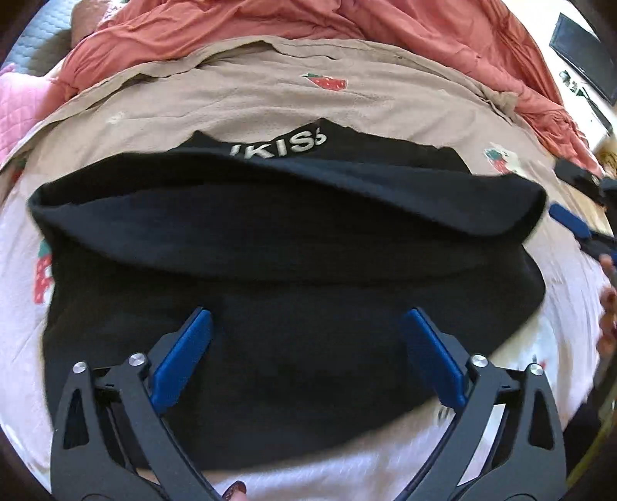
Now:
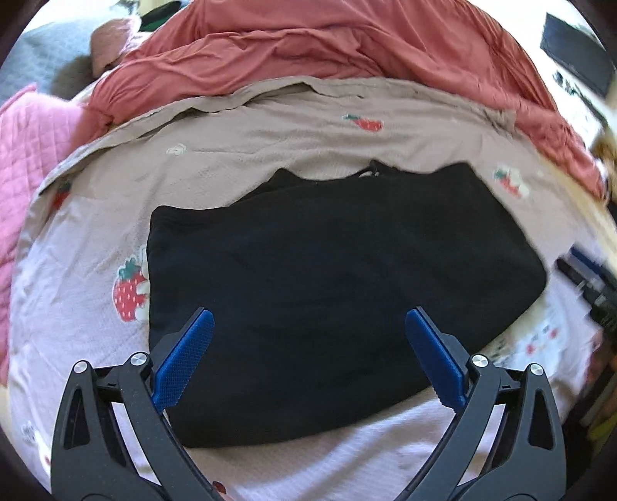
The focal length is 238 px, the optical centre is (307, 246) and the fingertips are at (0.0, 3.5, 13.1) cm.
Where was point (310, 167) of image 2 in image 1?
[240, 128]
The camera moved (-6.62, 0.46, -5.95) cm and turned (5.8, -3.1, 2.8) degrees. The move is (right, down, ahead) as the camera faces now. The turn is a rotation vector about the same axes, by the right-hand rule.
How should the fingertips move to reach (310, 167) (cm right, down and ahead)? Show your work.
Match in image 1: (240, 128)
Lens distortion: too large to triangulate
Depth ≈ 28.6 cm
Right of the camera ≈ 0.3 cm
Down from the camera ≈ -9.9 cm
Offset = (right, down, depth) − fingertips = (0.3, -9.9, 28.6) − (0.0, 3.5, 13.1) = (0.3, -13.4, 15.5) cm
Would closing now pinch that exact spot? no
